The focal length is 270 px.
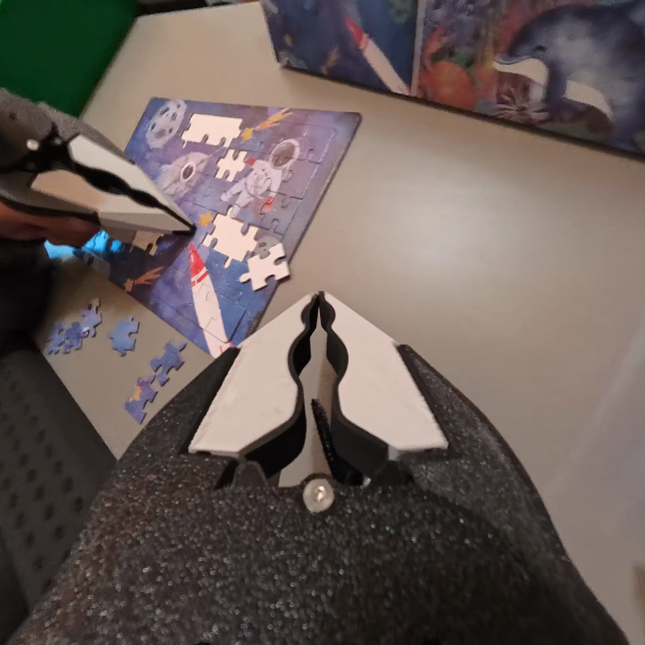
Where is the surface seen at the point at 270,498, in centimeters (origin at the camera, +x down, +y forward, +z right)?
(3.3, 5.1, -1.0)

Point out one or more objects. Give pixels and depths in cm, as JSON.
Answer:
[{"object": "dark perforated mat", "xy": [42, 436], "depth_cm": 24.3}, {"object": "table", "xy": [454, 226], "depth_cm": 16.0}]

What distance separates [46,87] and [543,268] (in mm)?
621

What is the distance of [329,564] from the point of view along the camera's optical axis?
4.3 centimetres

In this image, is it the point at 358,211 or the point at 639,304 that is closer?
the point at 639,304

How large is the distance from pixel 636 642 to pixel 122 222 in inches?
14.24

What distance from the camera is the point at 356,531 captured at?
0.153ft

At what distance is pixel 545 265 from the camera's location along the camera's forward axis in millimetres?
138

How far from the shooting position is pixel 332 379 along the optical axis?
0.170m

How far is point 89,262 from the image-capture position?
0.312 meters

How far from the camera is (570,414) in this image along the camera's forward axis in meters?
0.122

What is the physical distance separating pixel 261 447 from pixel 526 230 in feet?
0.546

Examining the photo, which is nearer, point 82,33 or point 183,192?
point 183,192

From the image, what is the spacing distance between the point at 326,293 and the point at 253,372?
0.060 meters

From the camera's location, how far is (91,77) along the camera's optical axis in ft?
1.316

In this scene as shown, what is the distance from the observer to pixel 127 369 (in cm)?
24.8

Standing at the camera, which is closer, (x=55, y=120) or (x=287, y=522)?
(x=287, y=522)

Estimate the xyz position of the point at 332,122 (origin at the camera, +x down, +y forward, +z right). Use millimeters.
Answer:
(-157, 213, 8)
